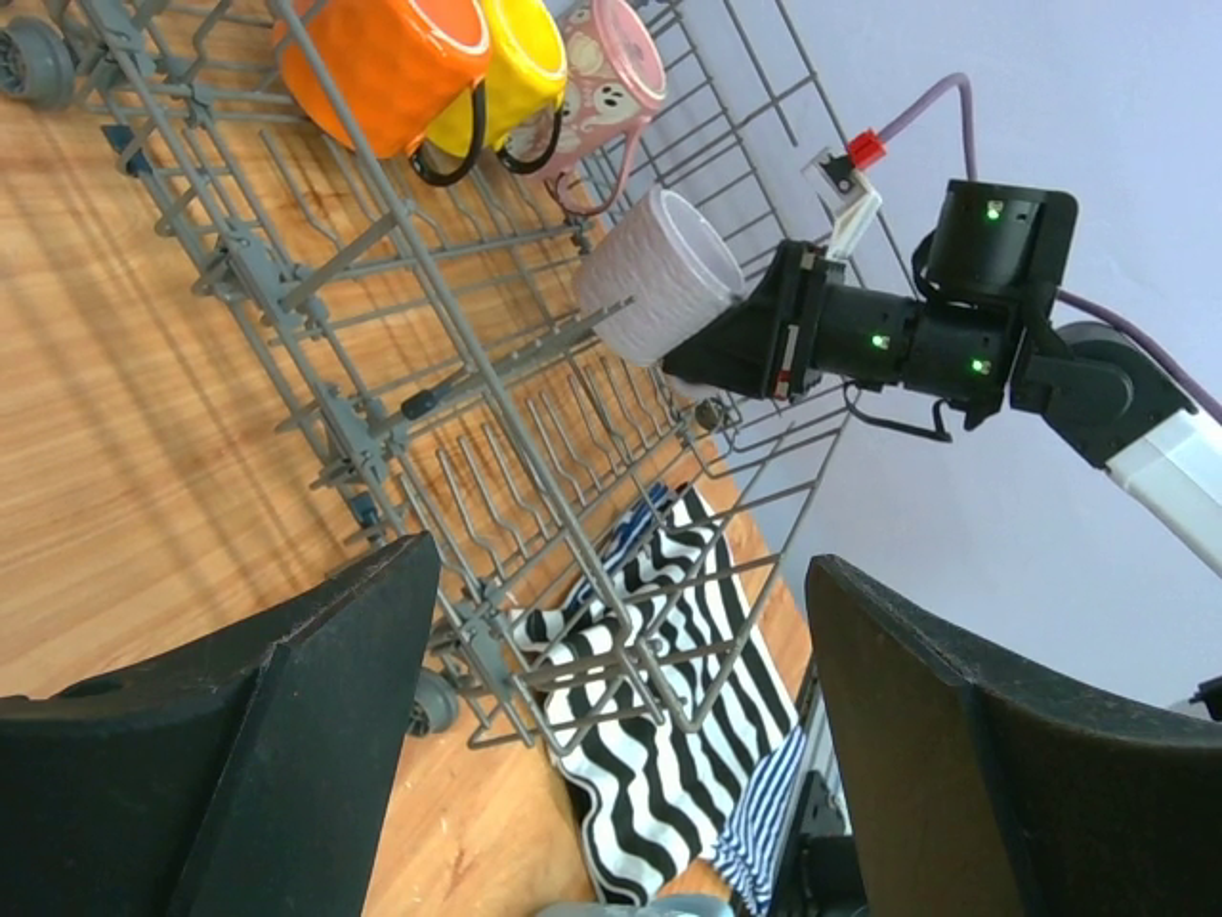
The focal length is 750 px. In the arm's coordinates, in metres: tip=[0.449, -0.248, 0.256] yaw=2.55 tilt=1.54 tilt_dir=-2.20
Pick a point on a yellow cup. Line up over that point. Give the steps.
Yellow cup: pixel (527, 75)
Where the gripper would land: (124, 756)
Error right in the image ≈ 0.022 m
Error up in the image ≈ 0.383 m
Image right, in the arm's axes = (cos(yaw), sin(yaw)) = (cos(2.55), sin(2.55)) = (-0.830, 0.558)
Image up, in the arm's axes = (-sin(yaw), cos(yaw)) = (-0.558, -0.830)
Move = error right × image right + error up × image up = 0.022 × (-0.830, 0.558) + 0.383 × (-0.558, -0.830) = (-0.232, -0.306) m
Goal = tip + move = (0.449, -0.248) + (-0.232, -0.306) = (0.217, -0.554) m
Length of the move = √((-0.232)² + (-0.306)²) = 0.384 m
Already lined up (within 0.02 m)? 0.384 ≥ 0.02, so no
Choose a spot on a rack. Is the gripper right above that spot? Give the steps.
Rack: pixel (340, 224)
Where the gripper would land: (124, 756)
Error right in the image ≈ -0.007 m (measured parallel to the ground, though from here the point appears right of the landing spot)
Error up in the image ≈ 0.311 m
Image right, in the arm's axes = (cos(yaw), sin(yaw)) = (cos(2.55), sin(2.55)) = (-0.830, 0.558)
Image up, in the arm's axes = (-sin(yaw), cos(yaw)) = (-0.558, -0.830)
Move = error right × image right + error up × image up = -0.007 × (-0.830, 0.558) + 0.311 × (-0.558, -0.830) = (-0.168, -0.262) m
Goal = tip + move = (0.449, -0.248) + (-0.168, -0.262) = (0.281, -0.510) m
Length of the move = √((-0.168)² + (-0.262)²) = 0.311 m
Lined up (within 0.02 m)? 0.311 ≥ 0.02, so no
